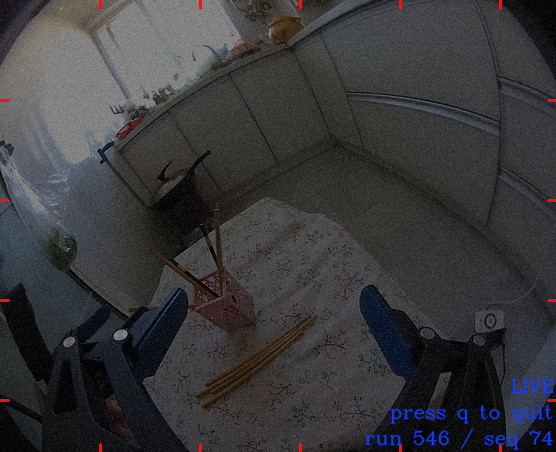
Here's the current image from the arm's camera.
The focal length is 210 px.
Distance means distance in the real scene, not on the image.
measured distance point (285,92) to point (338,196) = 27.8 inches
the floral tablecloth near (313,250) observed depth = 17.5 inches
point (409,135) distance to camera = 23.4 inches
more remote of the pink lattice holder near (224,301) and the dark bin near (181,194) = the dark bin
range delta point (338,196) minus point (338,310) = 25.4 inches
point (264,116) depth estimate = 45.0 inches
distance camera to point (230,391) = 11.3 inches
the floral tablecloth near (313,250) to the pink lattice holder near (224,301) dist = 8.4 inches
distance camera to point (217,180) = 51.4 inches
